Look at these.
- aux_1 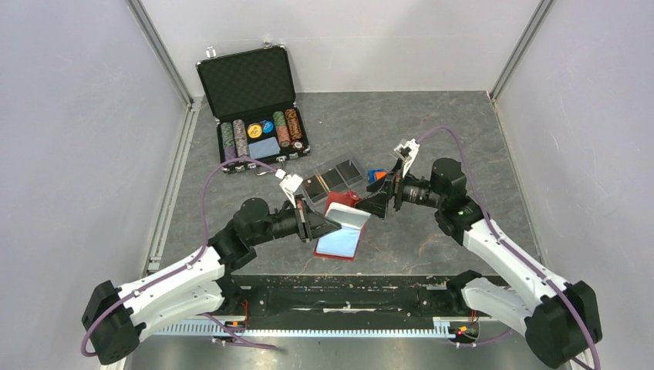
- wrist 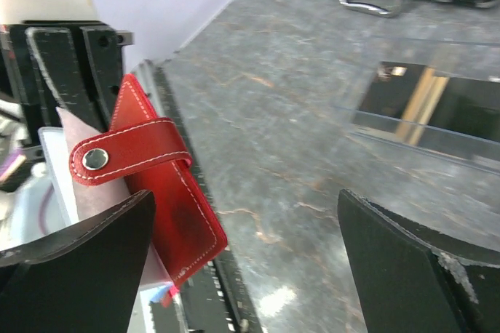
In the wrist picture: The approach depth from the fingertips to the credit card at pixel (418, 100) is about 7.0 in.
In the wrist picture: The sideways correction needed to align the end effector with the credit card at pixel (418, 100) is 7.1 in right.
